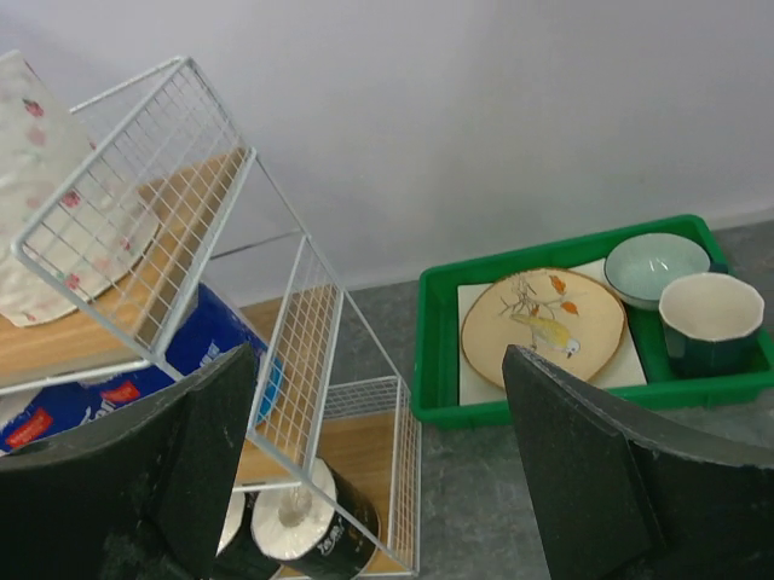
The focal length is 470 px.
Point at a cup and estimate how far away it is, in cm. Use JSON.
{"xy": [710, 311], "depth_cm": 44.6}
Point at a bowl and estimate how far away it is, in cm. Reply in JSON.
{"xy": [646, 262], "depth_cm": 58.0}
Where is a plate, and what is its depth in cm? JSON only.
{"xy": [552, 311], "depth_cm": 62.0}
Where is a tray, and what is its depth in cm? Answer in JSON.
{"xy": [437, 369], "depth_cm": 64.0}
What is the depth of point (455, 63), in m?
0.56
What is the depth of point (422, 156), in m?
0.66
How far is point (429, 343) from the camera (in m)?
0.64
